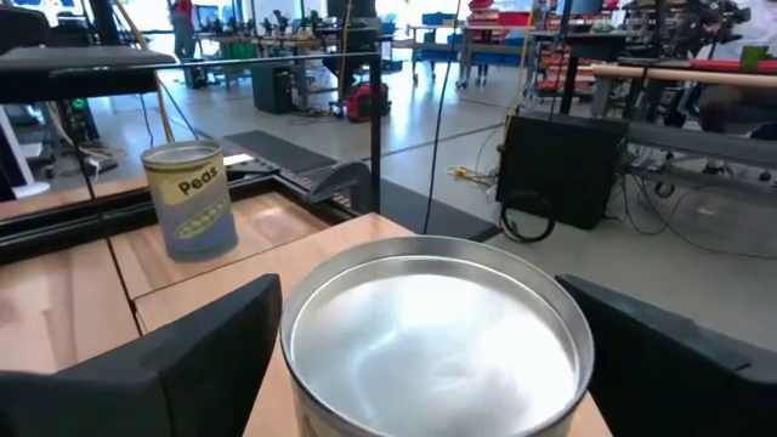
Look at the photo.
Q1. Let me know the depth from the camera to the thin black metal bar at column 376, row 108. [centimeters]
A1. It's 32.8 cm away.

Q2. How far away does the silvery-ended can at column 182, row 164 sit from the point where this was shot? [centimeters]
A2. The camera is 33.3 cm from the silvery-ended can at column 182, row 164.

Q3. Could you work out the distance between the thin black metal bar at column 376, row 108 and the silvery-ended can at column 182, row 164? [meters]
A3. The distance is about 0.171 m.

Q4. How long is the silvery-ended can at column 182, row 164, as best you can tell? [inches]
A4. About 4.3 in.

